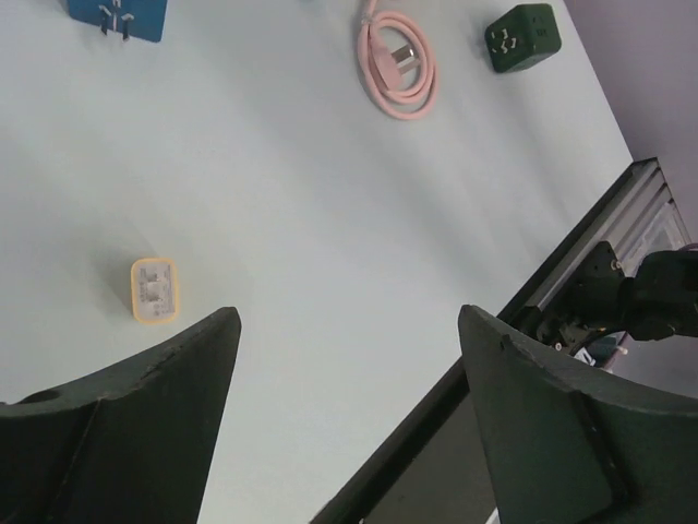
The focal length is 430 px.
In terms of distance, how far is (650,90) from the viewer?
616 mm

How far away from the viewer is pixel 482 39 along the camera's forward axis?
1.642 ft

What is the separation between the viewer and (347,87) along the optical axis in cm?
40.4

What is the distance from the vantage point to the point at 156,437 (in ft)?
0.286

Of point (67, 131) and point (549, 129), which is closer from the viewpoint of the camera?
point (67, 131)

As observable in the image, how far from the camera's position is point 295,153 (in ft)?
1.223

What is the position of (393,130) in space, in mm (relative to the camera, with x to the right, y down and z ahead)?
(40, -135, 427)

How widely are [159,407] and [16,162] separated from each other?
27.7cm

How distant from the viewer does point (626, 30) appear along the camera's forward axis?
23.31 inches

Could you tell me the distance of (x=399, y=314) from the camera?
1.358 feet

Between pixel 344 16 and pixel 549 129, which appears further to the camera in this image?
pixel 549 129

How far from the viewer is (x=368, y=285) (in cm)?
39.9

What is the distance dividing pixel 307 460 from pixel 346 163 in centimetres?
26.4

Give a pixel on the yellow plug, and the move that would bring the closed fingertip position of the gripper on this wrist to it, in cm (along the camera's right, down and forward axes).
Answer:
(153, 290), offset (-12.9, -0.1, 12.9)

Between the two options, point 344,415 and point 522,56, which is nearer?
point 344,415

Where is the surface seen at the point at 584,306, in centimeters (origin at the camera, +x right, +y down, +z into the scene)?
(27.9, 4.9, 51.1)

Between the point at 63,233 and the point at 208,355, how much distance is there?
234 mm

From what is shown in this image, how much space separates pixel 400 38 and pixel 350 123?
0.395 feet
